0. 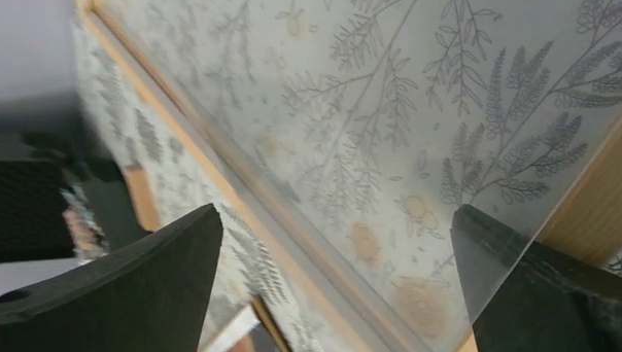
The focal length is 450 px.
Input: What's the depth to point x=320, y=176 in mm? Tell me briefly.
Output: The distance from the camera to point x=320, y=176 is 224 mm.
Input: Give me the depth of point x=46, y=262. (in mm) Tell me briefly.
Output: Along the camera's viewing axis, point x=46, y=262 is 908 mm out.
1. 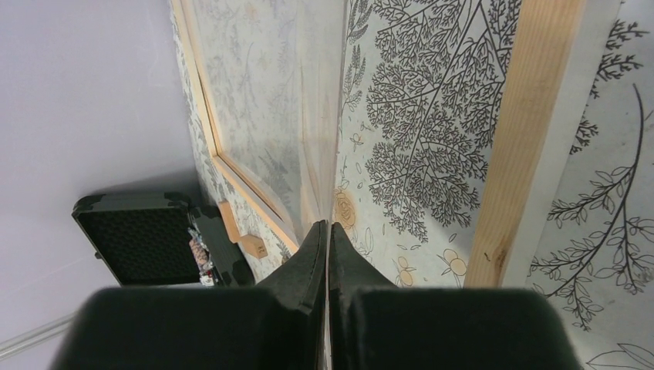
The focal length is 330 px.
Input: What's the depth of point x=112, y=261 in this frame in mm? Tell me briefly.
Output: Seen from the camera, point x=112, y=261 lies at a depth of 751 mm.
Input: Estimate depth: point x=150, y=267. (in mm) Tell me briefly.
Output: Seen from the camera, point x=150, y=267 lies at a depth of 809 mm.
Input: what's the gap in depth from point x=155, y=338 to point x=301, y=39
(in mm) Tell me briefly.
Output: Compared with point x=155, y=338, point x=301, y=39 is farther from the lens by 188 mm.
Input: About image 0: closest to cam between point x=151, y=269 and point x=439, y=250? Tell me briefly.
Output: Of point x=151, y=269 and point x=439, y=250, the lower depth value goes to point x=151, y=269.
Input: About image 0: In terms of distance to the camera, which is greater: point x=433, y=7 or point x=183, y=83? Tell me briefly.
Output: Checking point x=433, y=7 against point x=183, y=83, the farther from the camera turns out to be point x=183, y=83.
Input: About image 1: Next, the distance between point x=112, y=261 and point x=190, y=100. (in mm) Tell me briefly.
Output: The distance of point x=112, y=261 from point x=190, y=100 is about 443 mm.
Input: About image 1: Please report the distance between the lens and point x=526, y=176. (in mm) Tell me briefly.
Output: The distance between the lens and point x=526, y=176 is 117 mm.
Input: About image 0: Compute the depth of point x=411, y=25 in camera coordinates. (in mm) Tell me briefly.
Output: The z-distance from the camera to point x=411, y=25 is 148 mm.
